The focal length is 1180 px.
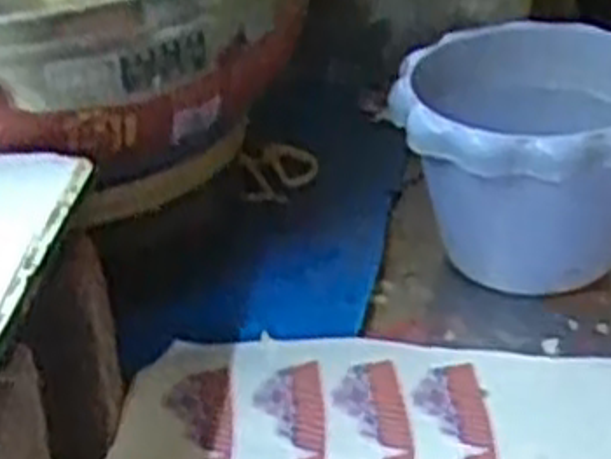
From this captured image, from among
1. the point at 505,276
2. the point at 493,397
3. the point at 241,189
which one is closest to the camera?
the point at 493,397

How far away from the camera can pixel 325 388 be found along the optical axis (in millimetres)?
605

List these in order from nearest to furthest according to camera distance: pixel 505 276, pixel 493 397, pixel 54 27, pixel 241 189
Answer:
1. pixel 54 27
2. pixel 493 397
3. pixel 505 276
4. pixel 241 189

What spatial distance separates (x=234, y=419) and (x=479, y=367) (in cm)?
13.1

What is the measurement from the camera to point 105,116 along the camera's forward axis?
0.557 metres

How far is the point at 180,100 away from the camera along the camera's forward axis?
560 mm

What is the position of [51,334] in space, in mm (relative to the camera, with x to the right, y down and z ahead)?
(-104, 43, 492)

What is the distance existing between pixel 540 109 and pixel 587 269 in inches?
4.64

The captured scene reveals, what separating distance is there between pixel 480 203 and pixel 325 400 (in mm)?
135

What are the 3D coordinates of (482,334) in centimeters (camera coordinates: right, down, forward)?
(9.9, 5.9, 65.6)

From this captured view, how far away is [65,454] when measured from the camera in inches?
19.81

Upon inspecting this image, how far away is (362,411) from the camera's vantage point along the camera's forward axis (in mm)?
592

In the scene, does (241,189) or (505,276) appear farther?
(241,189)

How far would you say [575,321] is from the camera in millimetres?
649

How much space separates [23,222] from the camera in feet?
1.653

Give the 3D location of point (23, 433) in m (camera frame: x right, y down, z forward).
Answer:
(-0.109, 0.079, 0.462)

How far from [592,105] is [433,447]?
0.871ft

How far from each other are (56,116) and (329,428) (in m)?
0.198

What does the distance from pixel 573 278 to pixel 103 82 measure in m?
0.292

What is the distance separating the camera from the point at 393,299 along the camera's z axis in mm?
684

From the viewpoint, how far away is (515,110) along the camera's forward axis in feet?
2.435

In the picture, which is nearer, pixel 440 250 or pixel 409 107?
pixel 409 107
